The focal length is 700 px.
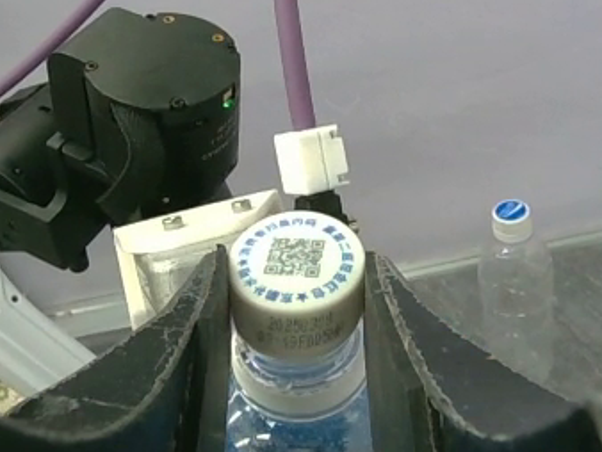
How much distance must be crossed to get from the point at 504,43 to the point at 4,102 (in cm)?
51.7

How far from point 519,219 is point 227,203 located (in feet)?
1.33

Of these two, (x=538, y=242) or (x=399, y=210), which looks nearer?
(x=538, y=242)

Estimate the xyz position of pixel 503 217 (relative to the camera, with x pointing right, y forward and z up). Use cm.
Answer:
(16.4, 56.2, 0.7)

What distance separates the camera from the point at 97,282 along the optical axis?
2.938ft

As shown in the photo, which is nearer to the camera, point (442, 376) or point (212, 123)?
point (442, 376)

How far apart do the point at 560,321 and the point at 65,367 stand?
1.611 ft

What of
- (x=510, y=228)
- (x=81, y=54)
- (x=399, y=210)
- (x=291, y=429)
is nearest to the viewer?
(x=291, y=429)

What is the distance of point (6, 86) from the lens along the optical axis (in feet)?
1.12

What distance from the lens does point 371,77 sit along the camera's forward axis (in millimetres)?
720

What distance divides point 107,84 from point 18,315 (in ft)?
1.11

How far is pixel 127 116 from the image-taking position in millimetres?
235

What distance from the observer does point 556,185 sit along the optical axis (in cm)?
83.1

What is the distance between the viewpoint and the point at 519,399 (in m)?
0.08

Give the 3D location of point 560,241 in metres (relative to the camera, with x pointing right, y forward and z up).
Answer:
(0.310, 0.830, -0.018)

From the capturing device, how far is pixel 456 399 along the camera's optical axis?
7.7 cm

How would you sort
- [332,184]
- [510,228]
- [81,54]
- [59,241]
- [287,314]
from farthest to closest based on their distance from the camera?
[510,228] > [59,241] > [81,54] > [332,184] > [287,314]

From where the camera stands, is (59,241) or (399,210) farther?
(399,210)

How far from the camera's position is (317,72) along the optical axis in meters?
0.71

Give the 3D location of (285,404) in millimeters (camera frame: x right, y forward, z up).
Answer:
(-3, 157, -39)

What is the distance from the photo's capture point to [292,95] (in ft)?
0.66

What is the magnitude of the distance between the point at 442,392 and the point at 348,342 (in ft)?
0.22
